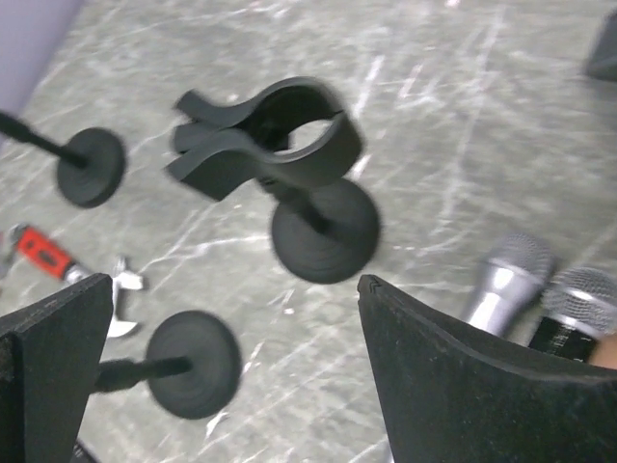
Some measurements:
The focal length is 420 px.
From the camera's view, is it false that the microphone near <586, 296> is to the left of the gripper? Answer: yes
To set a cup down as far from the microphone near <586, 296> as possible, which side of the image should it go on, left or right? Answer: left
